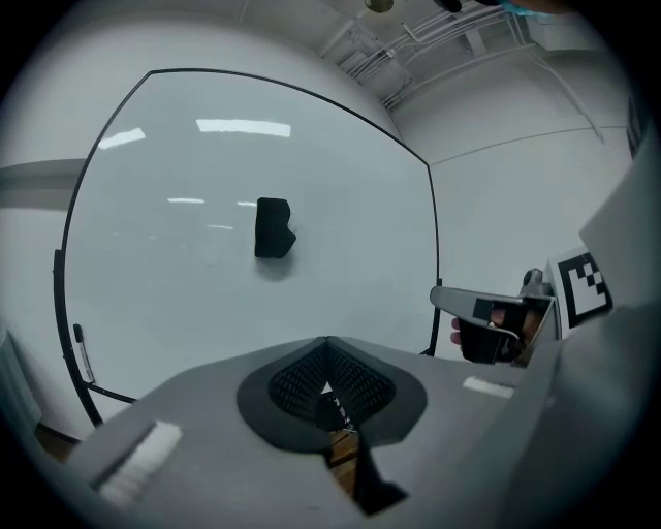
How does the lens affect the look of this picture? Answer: It gives a wide fisheye view with curved lines and dark corners.
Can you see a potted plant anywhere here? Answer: No, there isn't one.
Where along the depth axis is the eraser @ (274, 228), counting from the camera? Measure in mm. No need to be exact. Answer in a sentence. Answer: The distance between the camera and the eraser @ (274, 228) comes out to 260 millimetres.
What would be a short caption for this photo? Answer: Gripper facing a whiteboard
